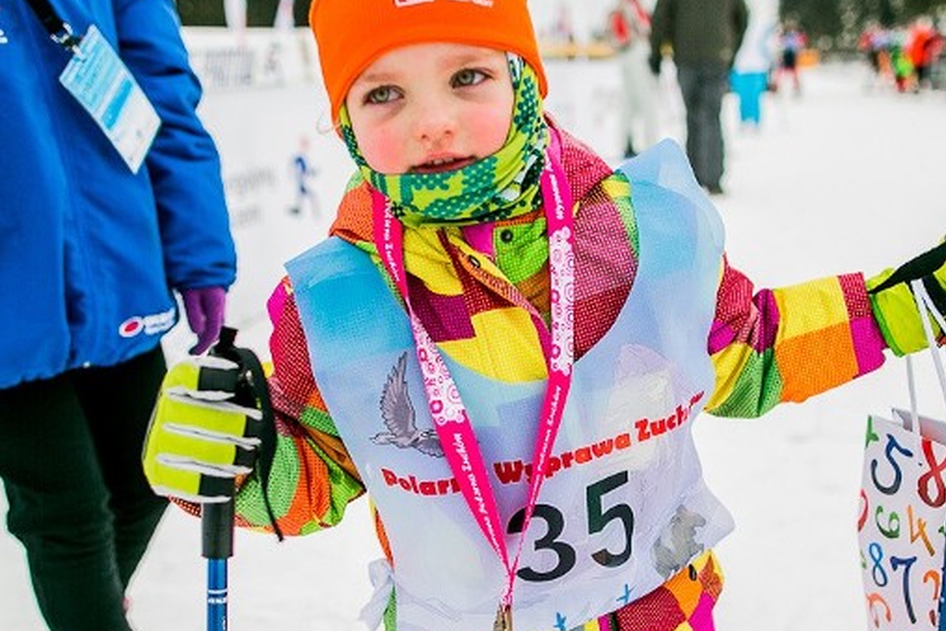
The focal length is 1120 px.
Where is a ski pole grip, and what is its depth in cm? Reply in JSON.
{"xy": [224, 509], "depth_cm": 85.6}
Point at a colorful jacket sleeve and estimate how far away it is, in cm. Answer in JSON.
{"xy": [298, 440], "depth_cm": 93.7}
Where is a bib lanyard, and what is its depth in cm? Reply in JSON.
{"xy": [449, 397], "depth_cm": 84.7}
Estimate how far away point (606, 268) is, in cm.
90.1
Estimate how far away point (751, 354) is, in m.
0.980
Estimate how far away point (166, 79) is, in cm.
134.5
